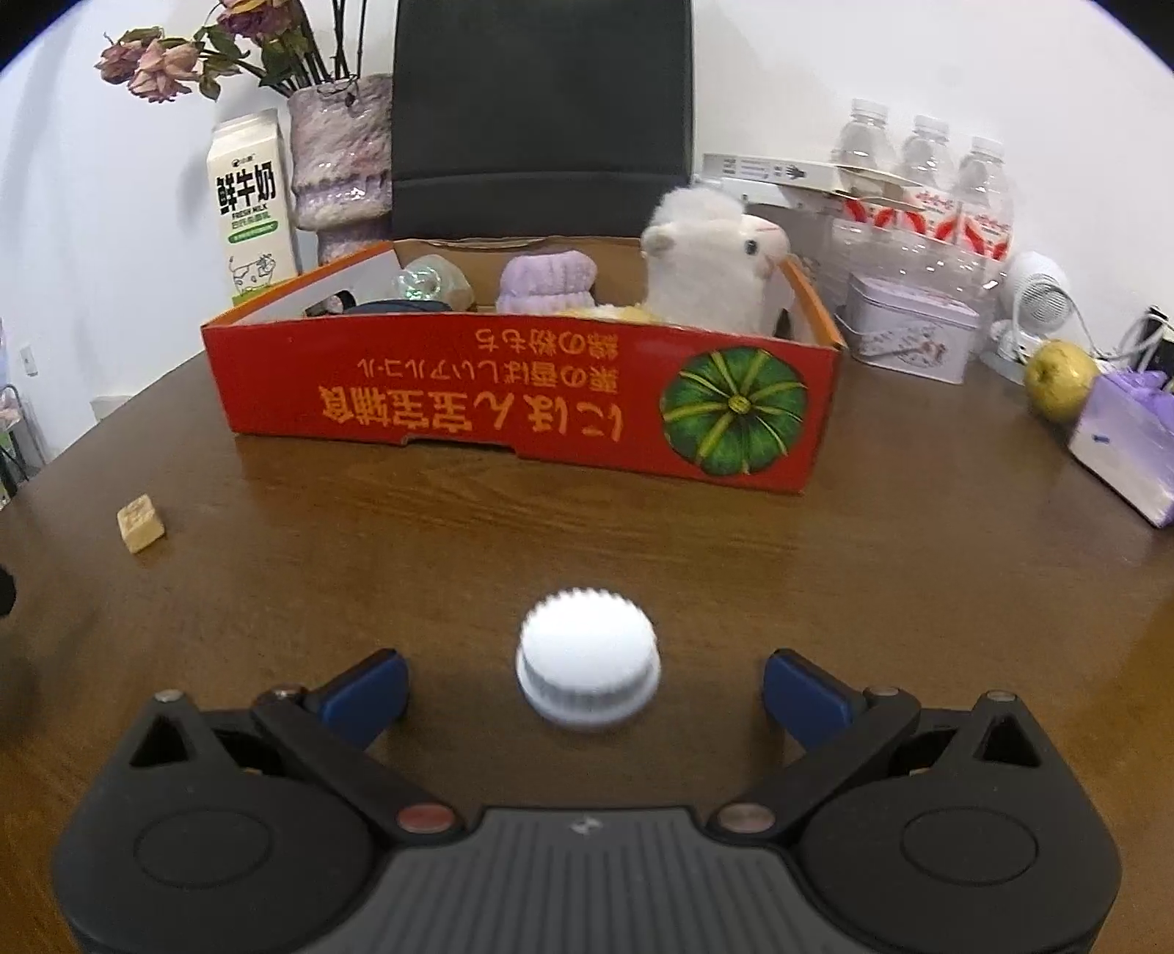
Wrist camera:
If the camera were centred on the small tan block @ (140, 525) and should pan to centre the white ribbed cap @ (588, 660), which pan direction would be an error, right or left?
left
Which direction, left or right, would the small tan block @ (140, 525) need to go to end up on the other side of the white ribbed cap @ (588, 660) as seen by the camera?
right
